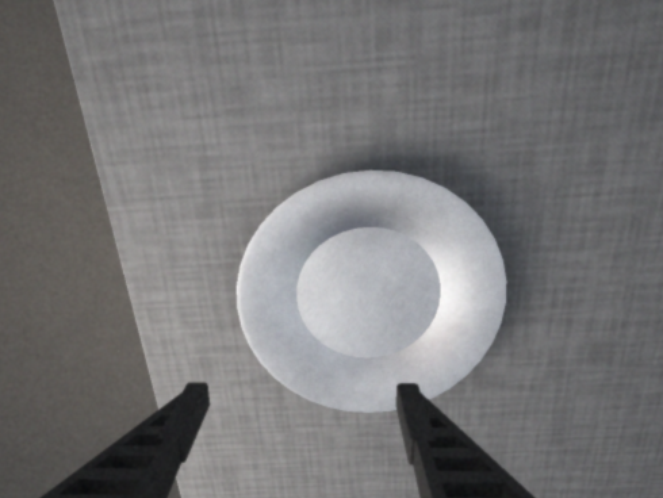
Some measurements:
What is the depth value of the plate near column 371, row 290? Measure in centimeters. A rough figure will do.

26 cm.

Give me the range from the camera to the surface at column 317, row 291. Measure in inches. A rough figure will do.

10 in.

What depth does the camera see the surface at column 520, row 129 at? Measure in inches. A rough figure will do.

9 in.

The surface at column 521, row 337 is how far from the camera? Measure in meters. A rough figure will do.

0.27 m.

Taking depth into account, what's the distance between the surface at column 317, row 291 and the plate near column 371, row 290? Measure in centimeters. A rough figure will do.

4 cm.

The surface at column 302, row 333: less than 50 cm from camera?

Yep.

